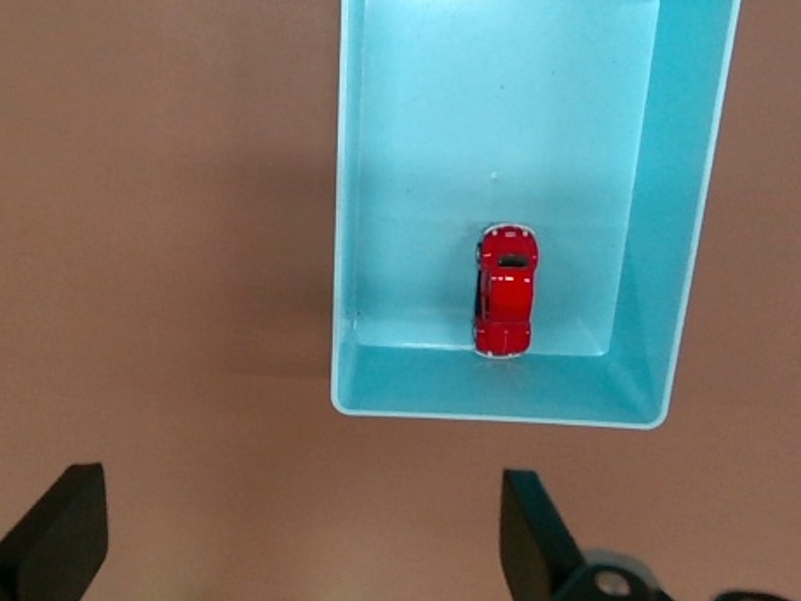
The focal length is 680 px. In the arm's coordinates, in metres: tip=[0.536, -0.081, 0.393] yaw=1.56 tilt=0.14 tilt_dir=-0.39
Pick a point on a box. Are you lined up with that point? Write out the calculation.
Box: at (686, 187)
Going straight down, the gripper lands at: (360, 197)
Error right in the picture ≈ 0.222 m
Error up in the picture ≈ 0.022 m
Picture right, in the arm's axes = (cos(yaw), sin(yaw)) = (cos(1.56), sin(1.56)) = (0.011, 1.000)
Picture up, in the arm's axes = (-sin(yaw), cos(yaw)) = (-1.000, 0.011)
Move = error right × picture right + error up × picture up = 0.222 × (0.011, 1.000) + 0.022 × (-1.000, 0.011) = (-0.020, 0.222) m
Goal = tip + move = (0.536, -0.081) + (-0.020, 0.222) = (0.516, 0.141) m
Length of the move = √((-0.020)² + 0.222²) = 0.223 m
Lined up (within 0.02 m)? 0.223 ≥ 0.02, so no
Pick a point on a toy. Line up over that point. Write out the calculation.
Toy: at (504, 290)
Going straight down, the gripper lands at: (360, 197)
Error right in the picture ≈ 0.112 m
Error up in the picture ≈ -0.065 m
Picture right, in the arm's axes = (cos(yaw), sin(yaw)) = (cos(1.56), sin(1.56)) = (0.011, 1.000)
Picture up, in the arm's axes = (-sin(yaw), cos(yaw)) = (-1.000, 0.011)
Move = error right × picture right + error up × picture up = 0.112 × (0.011, 1.000) + (-0.065) × (-1.000, 0.011) = (0.066, 0.111) m
Goal = tip + move = (0.536, -0.081) + (0.066, 0.111) = (0.602, 0.030) m
Length of the move = √(0.066² + 0.111²) = 0.129 m
Already lined up (within 0.02 m)? 0.129 ≥ 0.02, so no
